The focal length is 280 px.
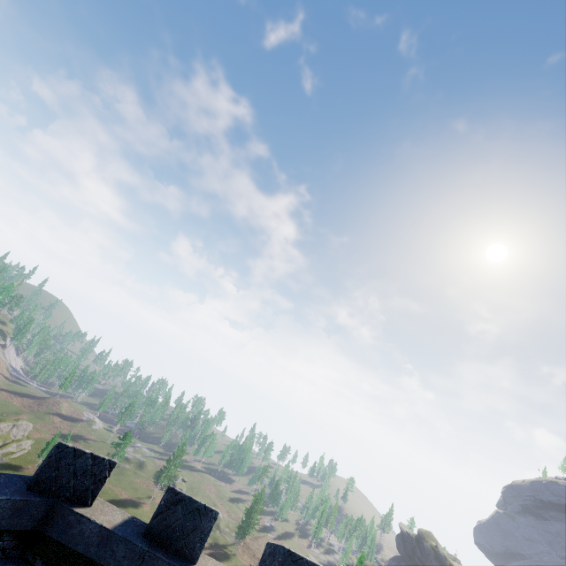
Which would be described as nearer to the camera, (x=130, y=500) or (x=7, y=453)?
(x=7, y=453)

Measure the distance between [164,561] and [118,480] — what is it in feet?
288

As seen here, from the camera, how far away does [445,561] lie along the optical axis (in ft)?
247

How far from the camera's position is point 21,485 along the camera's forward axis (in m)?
5.93

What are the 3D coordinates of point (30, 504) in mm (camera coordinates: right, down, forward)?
(-5078, 4455, 5691)

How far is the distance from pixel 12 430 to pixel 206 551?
50670 mm

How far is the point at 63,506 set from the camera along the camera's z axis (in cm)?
600

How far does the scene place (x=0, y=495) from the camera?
17.7 feet

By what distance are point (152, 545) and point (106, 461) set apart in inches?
81.0

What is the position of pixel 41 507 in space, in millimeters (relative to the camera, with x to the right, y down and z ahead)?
(-4978, 4614, 5824)

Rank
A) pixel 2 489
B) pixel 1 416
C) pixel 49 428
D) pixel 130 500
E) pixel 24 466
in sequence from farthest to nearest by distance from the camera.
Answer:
pixel 49 428 → pixel 1 416 → pixel 130 500 → pixel 24 466 → pixel 2 489

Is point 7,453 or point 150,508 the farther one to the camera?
point 150,508

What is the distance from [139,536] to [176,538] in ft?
2.62

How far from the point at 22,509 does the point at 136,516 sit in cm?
7727

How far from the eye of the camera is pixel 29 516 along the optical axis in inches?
224

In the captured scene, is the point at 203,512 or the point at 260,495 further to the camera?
the point at 260,495

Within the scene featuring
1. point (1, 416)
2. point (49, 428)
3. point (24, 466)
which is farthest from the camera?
point (49, 428)

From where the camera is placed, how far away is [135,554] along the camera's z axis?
5.91 m

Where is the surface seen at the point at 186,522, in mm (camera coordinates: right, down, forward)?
(-2208, 5455, 6453)

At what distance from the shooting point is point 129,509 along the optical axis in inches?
2446

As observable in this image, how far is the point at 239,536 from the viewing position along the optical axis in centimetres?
6706

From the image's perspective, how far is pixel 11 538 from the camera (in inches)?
218

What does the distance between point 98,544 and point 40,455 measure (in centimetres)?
7907
